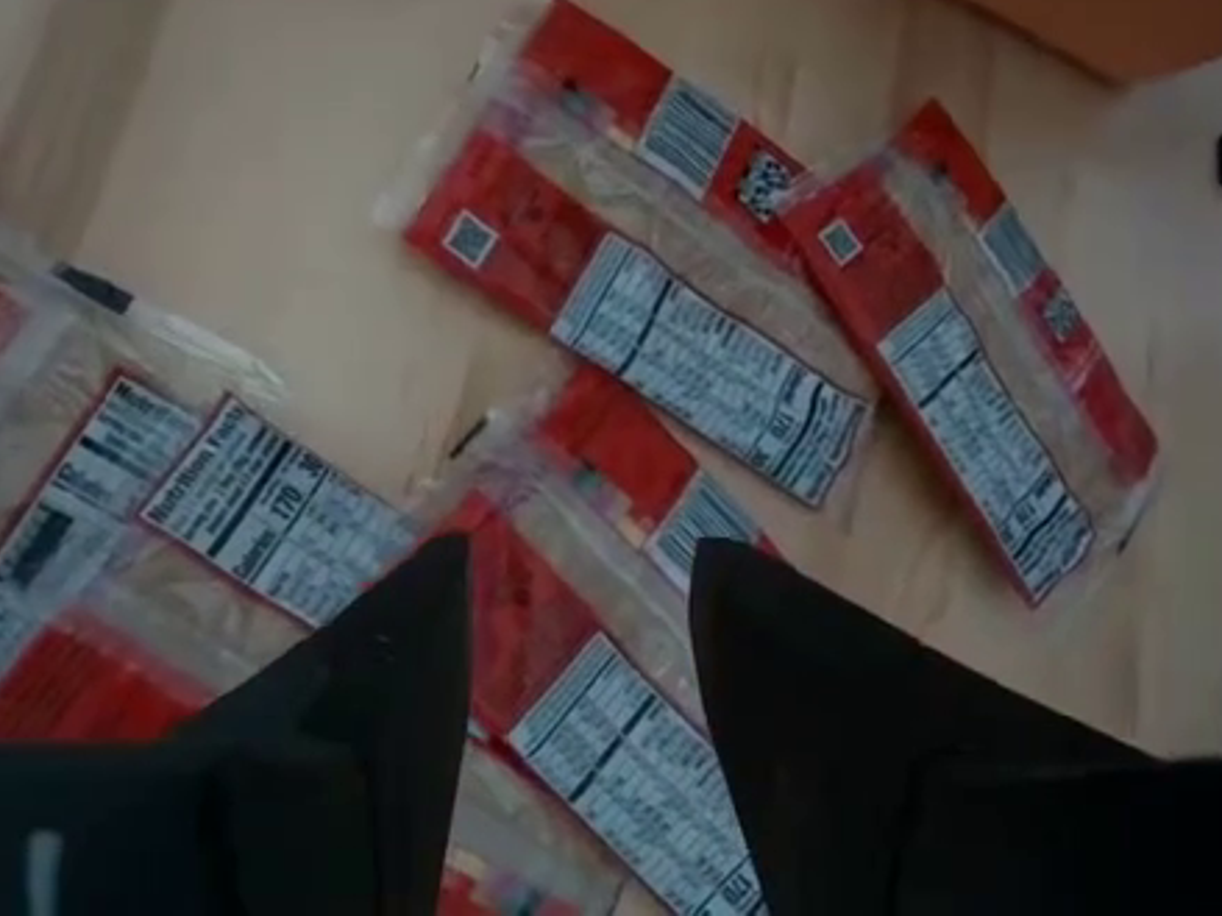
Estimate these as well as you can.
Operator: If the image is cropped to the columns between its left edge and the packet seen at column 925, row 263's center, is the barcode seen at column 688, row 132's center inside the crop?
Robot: yes
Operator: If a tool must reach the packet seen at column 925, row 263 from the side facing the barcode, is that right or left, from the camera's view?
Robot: left
